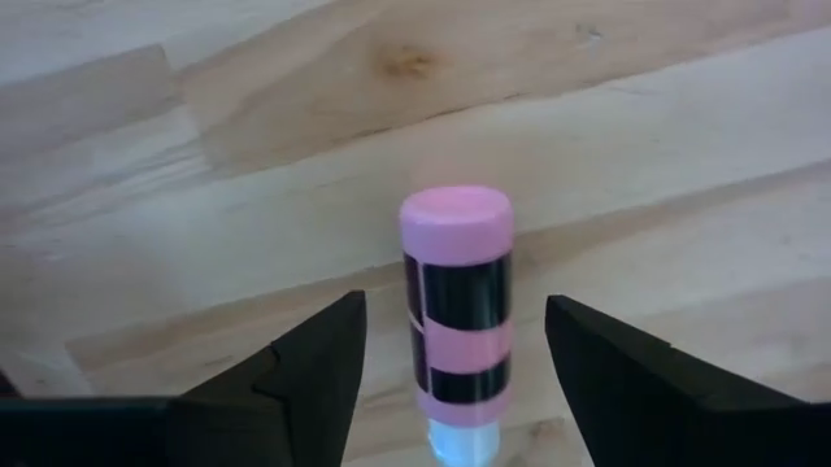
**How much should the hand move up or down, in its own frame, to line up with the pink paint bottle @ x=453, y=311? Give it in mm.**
7 mm down

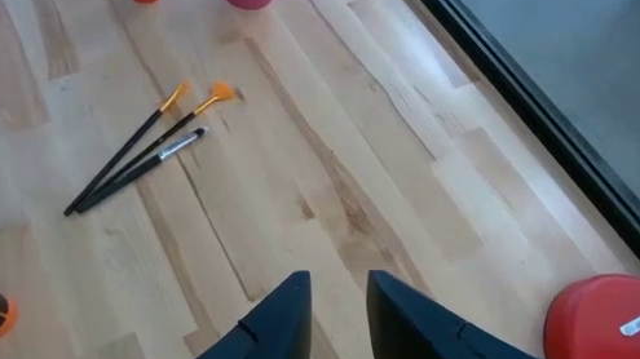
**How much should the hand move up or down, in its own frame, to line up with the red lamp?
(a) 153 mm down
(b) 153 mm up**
(a) 153 mm down

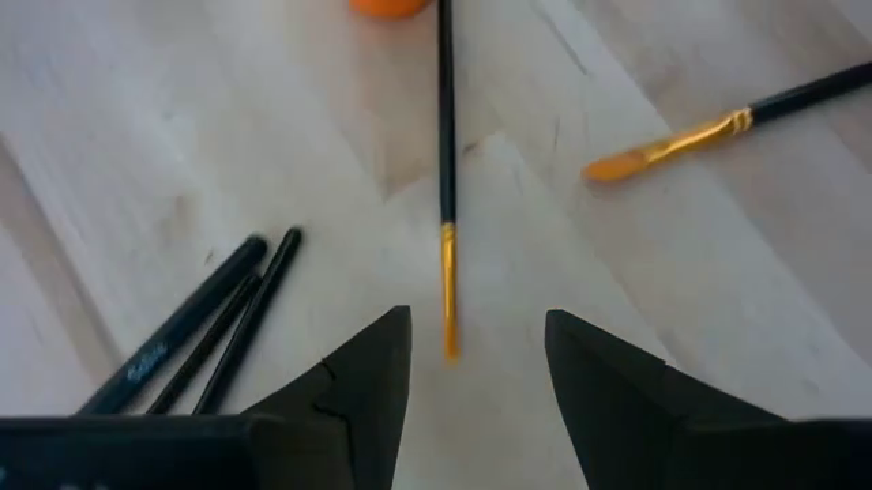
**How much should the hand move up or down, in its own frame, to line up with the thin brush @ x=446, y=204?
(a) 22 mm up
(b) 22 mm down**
(a) 22 mm up

